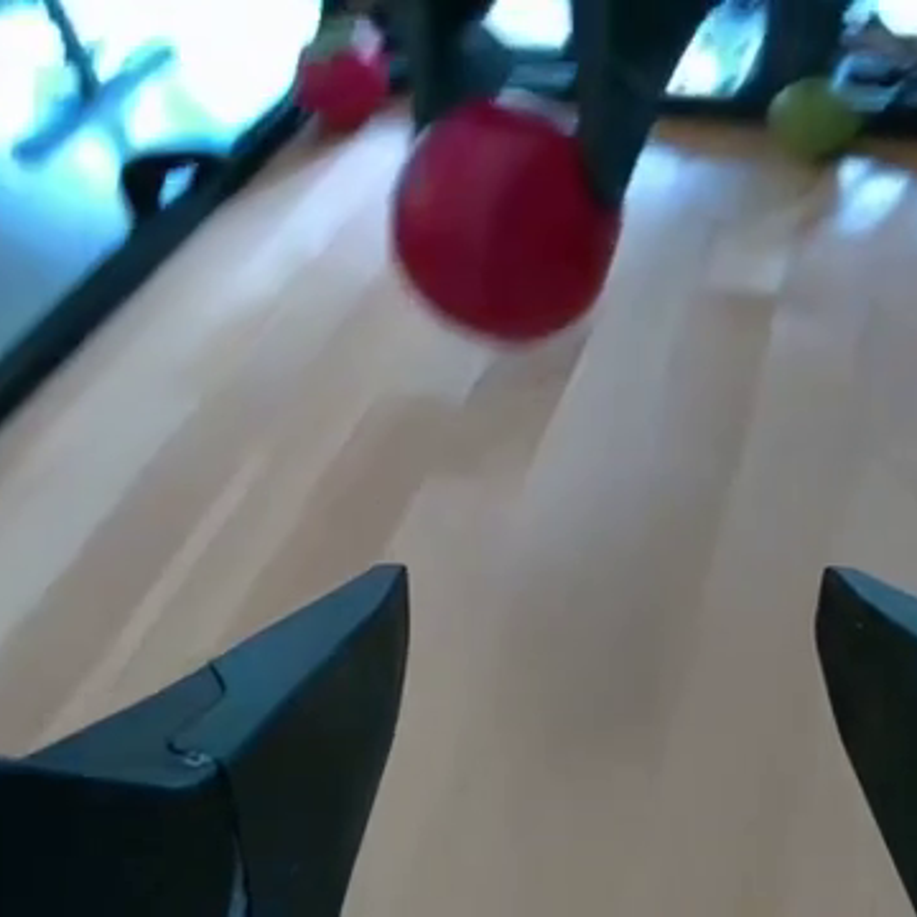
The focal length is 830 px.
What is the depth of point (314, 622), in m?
0.089
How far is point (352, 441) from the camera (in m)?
0.419
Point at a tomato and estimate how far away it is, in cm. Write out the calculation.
Position in the image: (500, 220)
Endpoints: (439, 120), (561, 326)
Size in pixels = sqrt((561 - 439)**2 + (326 - 120)**2) = 239 px
Physical size ~ 6.5 cm
Depth = focal length * physical size / size in pixels = 830 * 6.5 / 239 = 22.6 cm
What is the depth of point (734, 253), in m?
0.495
